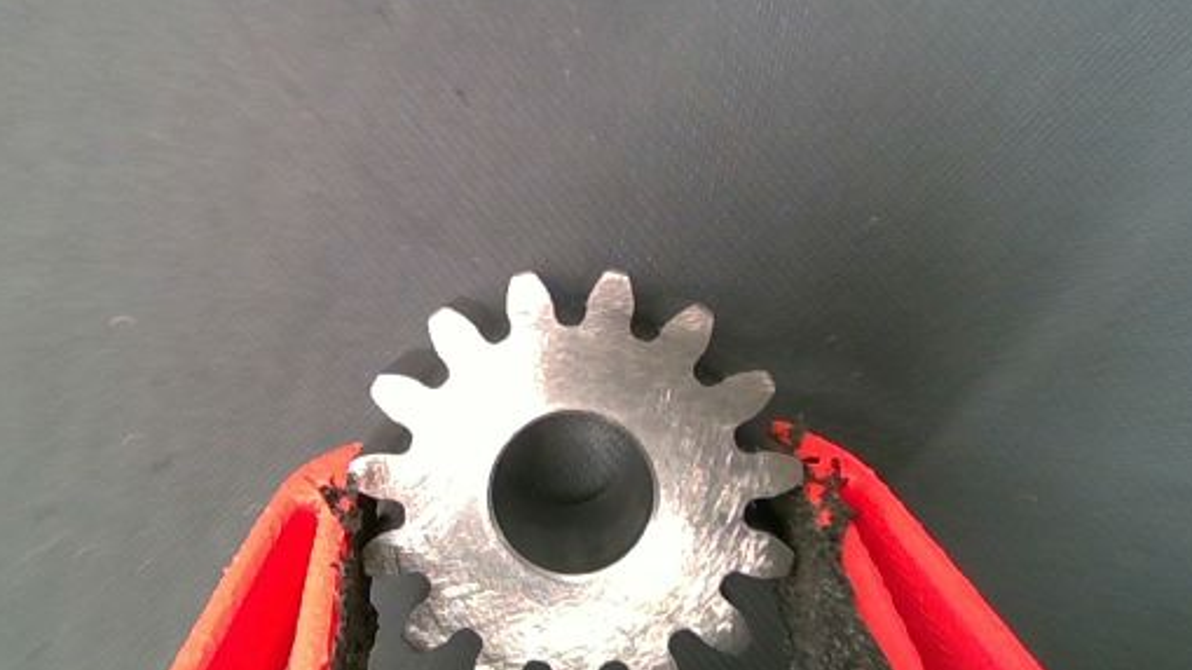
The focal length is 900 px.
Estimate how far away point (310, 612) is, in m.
0.072
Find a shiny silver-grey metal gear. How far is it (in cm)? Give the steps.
Pixel: (572, 624)
Edge pixels: (406, 520), (793, 459)
Size in the image = √((793 − 406)² + (520 − 459)²) = 392 px
Physical size ≈ 3.6 cm
Distance = focal length × physical size ÷ size in the image = 900 × 3.6 ÷ 392 = 8.3 cm
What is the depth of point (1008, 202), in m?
0.103
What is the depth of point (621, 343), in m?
0.085
